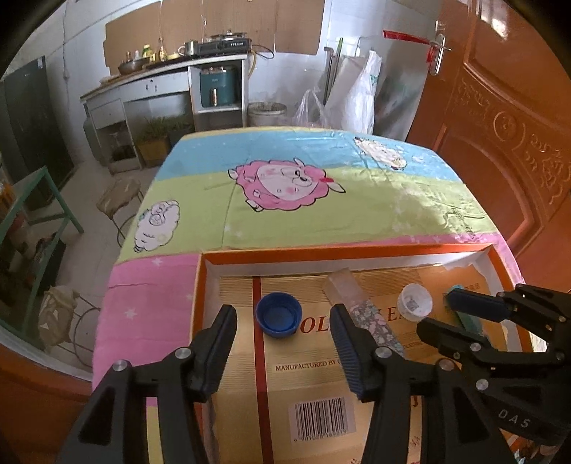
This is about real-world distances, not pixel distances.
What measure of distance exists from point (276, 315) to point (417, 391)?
105 mm

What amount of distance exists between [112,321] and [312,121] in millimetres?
1090

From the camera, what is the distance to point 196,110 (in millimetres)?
1220

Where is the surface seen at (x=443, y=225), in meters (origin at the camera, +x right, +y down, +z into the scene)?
(0.202, -0.013, 0.235)

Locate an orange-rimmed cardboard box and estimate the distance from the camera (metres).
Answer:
[345,250], 0.156 metres

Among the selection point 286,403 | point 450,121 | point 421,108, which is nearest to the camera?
point 286,403

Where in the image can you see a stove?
[222,45]

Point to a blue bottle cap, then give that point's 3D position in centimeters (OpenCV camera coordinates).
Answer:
(279, 315), at (-0.4, 5.6, 14.5)

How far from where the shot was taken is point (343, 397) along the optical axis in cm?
10.9

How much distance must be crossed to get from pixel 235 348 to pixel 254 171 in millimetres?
208

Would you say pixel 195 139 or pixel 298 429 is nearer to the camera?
pixel 298 429

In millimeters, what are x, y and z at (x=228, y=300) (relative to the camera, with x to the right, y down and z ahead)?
(-42, 50, 155)

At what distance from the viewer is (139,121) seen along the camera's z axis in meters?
1.253

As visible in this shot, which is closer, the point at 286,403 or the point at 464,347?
the point at 464,347

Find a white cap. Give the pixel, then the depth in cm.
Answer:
[415,301], 15.0 cm

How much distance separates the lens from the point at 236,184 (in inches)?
9.97

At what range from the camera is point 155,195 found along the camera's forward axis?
0.239 metres

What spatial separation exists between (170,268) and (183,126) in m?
1.555

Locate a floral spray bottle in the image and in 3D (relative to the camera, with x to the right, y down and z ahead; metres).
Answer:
[363,310], at (0.052, 0.051, 0.133)

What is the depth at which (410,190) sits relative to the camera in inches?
10.79

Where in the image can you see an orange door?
[505,143]

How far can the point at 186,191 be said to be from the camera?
0.799ft

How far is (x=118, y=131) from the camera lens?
3.922ft
